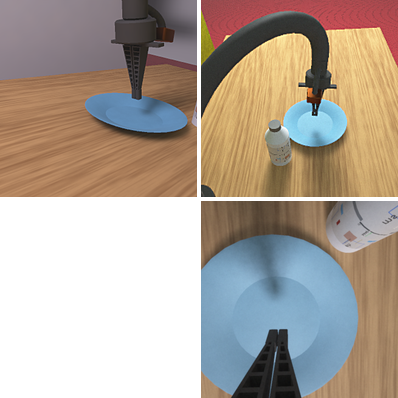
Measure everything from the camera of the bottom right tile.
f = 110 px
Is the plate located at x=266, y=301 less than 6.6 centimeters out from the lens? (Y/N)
N
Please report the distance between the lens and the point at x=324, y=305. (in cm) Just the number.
14.9
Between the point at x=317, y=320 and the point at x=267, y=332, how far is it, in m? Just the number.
0.066
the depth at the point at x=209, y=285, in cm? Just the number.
11.2
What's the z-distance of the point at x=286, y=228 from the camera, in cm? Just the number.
13.7
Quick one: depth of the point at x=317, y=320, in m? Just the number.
0.152
